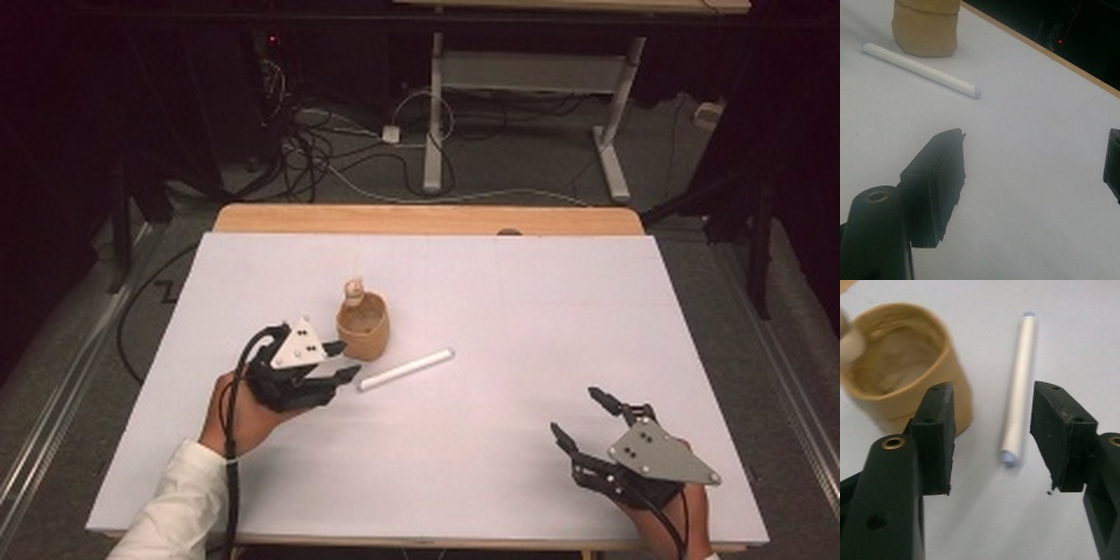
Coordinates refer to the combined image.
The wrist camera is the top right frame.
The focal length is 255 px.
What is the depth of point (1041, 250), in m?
0.171
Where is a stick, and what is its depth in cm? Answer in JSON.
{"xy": [919, 70], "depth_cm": 28.9}
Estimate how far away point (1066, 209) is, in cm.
20.6
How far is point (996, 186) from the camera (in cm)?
20.2
